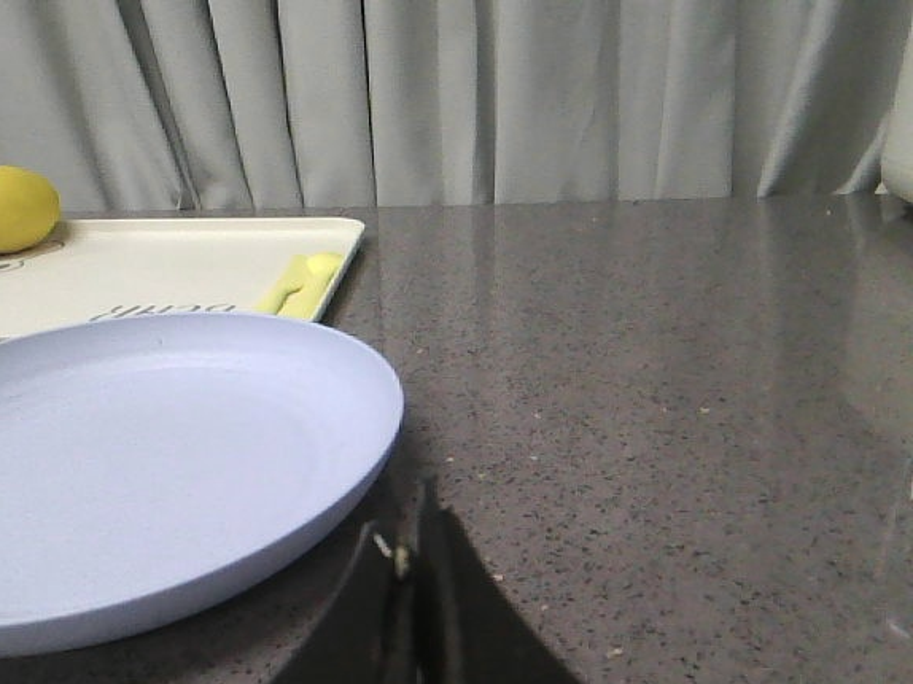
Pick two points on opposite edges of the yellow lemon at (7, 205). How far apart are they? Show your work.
True size ≈ 6.6 cm
Edges: (7, 166), (7, 252)
Size in the image = 252 - 166 = 86 px
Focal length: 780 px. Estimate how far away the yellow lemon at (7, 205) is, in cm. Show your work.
Distance = focal length × true size / size in the image = 780 × 6.6 / 86 = 59.9 cm
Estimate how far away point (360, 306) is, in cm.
49.4
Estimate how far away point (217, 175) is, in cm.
75.2
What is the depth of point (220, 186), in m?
0.758
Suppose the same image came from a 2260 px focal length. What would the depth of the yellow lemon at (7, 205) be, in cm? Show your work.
Distance = focal length × true size / size in the image = 2260 × 6.6 / 86 = 173.4 cm
